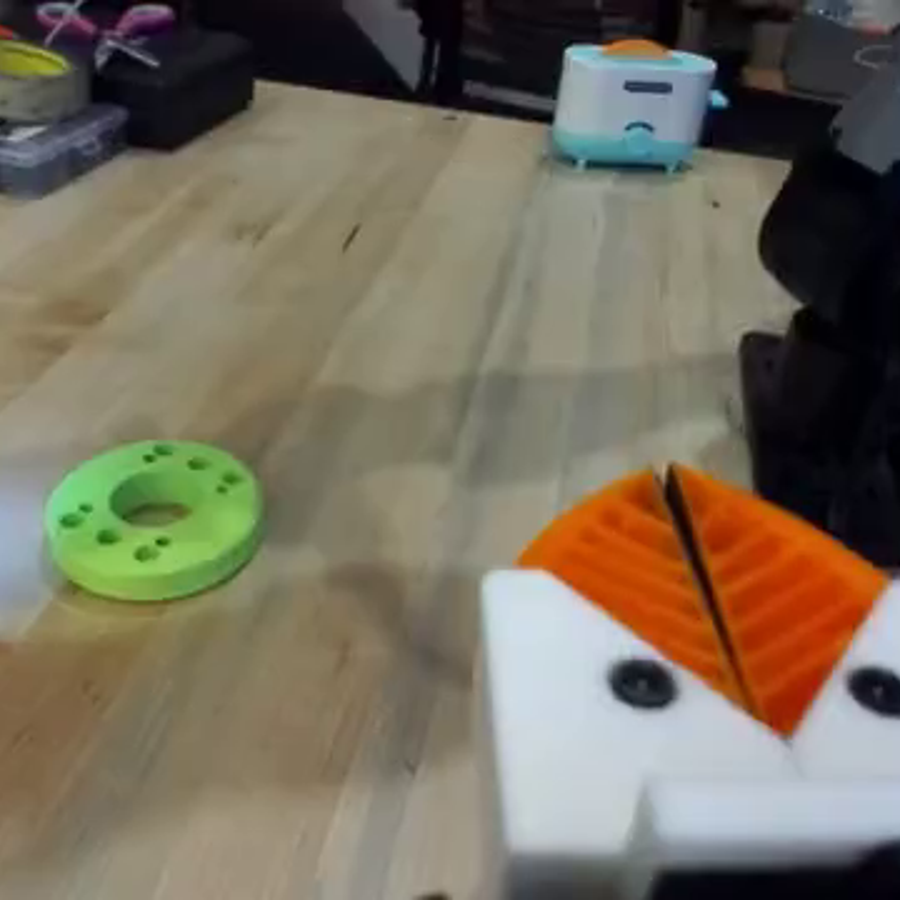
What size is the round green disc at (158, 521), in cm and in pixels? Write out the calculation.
Real size ~ 8.6 cm
Edges: (46, 521), (261, 521)
Apparent size = 261 - 46 = 215 px
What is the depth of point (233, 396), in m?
0.49
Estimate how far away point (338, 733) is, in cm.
32.6
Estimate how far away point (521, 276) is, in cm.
63.5
